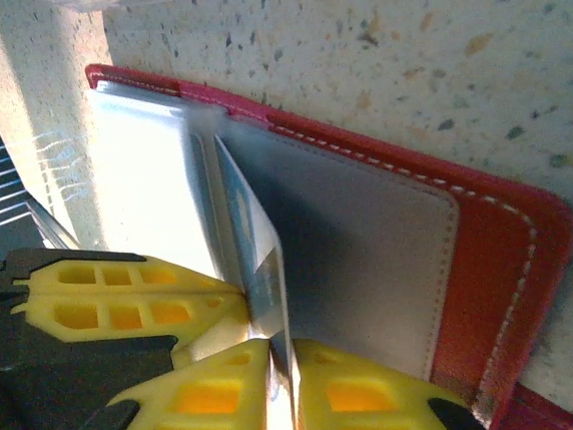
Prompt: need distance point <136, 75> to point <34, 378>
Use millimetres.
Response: 97

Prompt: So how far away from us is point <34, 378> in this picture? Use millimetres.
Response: 77

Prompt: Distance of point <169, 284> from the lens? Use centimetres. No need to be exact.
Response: 12

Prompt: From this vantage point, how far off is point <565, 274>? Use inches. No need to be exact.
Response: 2

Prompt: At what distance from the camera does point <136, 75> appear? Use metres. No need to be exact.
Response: 0.13

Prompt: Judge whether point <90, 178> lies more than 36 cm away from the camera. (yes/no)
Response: no

